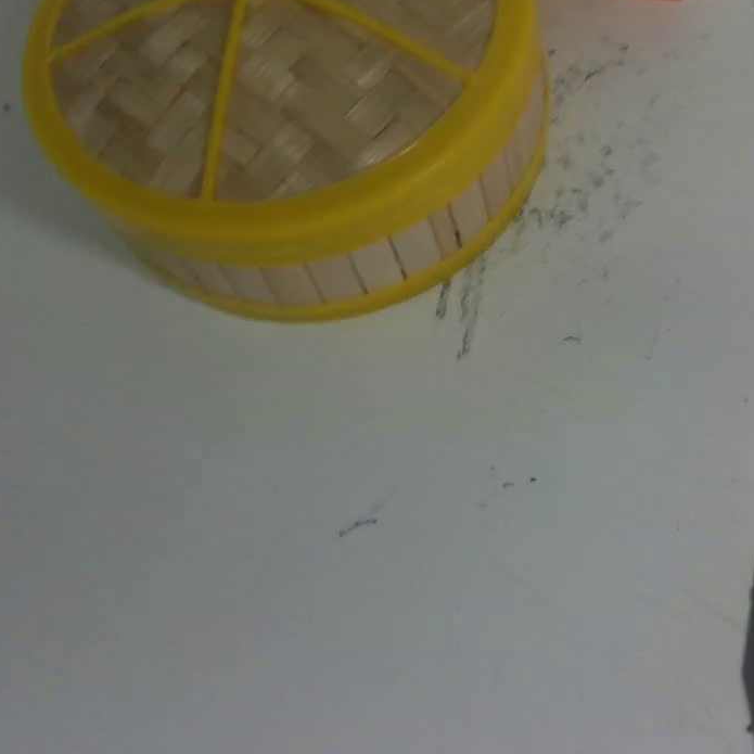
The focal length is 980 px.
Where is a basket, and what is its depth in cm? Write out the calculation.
Location: (292, 117)
Edges: (42, 146), (542, 146)
Span in the image = 542 - 42 = 500 px
Real span ≈ 21.2 cm
Depth = focal length * real span / span in the image = 980 * 21.2 / 500 = 41.6 cm
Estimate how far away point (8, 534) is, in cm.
44.2
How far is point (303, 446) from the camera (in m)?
0.428
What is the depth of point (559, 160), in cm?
45.3
